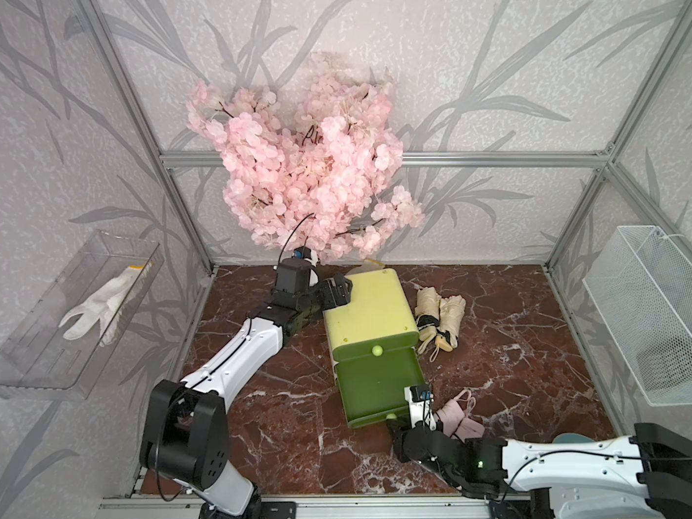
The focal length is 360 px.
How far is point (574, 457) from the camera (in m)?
0.496
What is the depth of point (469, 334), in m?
1.058
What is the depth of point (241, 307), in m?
1.125
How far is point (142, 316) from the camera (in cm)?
92.8
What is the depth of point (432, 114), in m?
0.899
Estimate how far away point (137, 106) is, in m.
0.844
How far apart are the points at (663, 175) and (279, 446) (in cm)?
108.6
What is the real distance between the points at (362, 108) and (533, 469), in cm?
69.1
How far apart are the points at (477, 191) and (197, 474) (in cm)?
98.5
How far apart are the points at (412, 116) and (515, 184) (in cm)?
37.3
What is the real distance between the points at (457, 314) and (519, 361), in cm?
21.1
